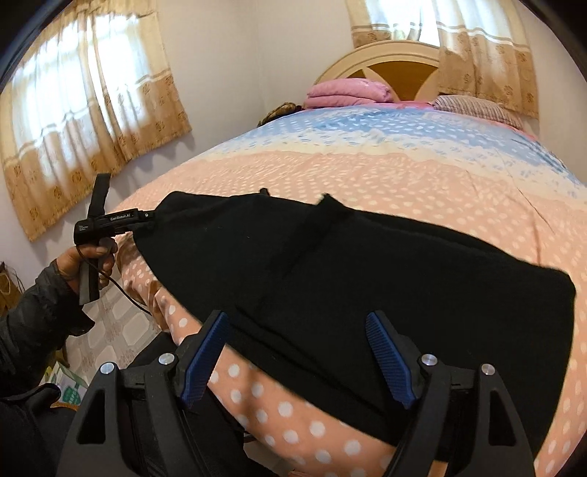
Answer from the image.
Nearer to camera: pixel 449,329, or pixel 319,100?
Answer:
Pixel 449,329.
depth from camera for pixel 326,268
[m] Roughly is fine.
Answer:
0.16 m.
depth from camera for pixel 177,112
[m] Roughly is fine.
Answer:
1.27 m.
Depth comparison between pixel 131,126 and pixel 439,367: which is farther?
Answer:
Pixel 131,126.
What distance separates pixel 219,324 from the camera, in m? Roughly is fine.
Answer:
0.10 m.
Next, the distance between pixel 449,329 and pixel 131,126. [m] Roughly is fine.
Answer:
1.76 m.
